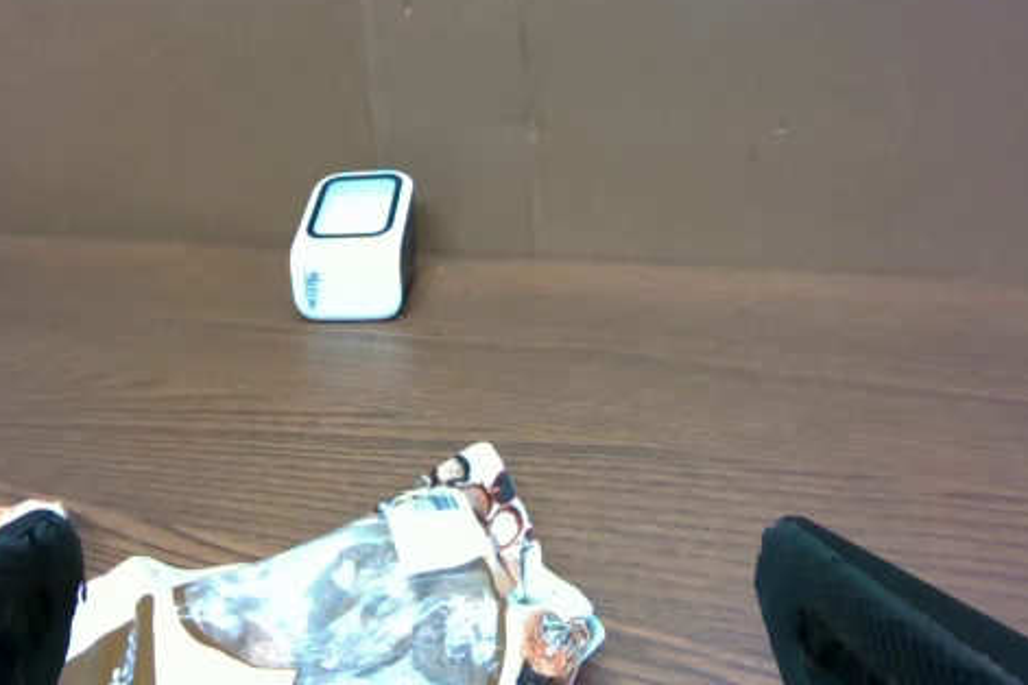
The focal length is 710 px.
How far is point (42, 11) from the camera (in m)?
0.759
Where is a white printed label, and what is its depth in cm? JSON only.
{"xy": [437, 531], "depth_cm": 30.9}
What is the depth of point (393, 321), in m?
0.561
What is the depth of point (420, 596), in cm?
28.3
